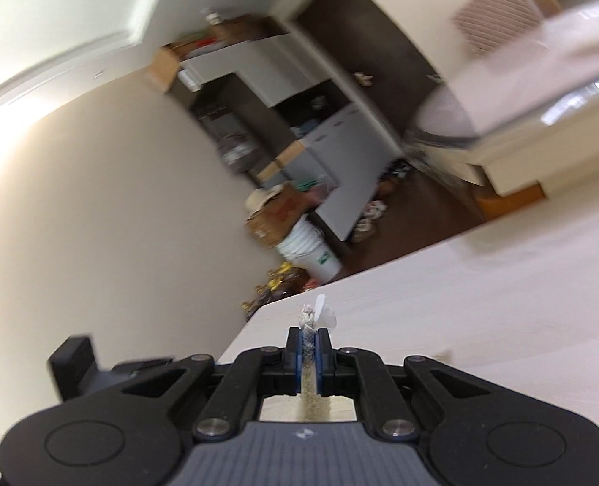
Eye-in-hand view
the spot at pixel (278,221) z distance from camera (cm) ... 214.8
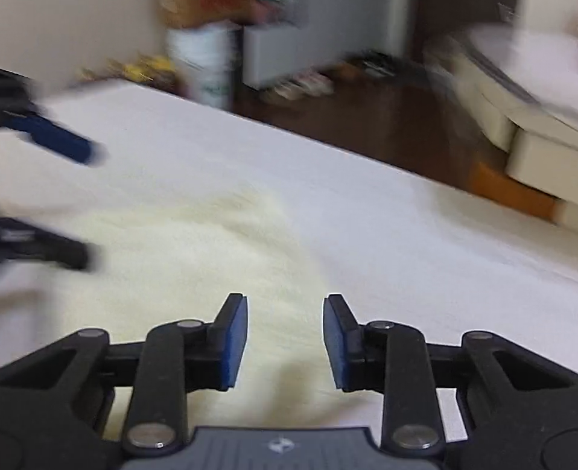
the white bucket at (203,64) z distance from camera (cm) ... 198.7
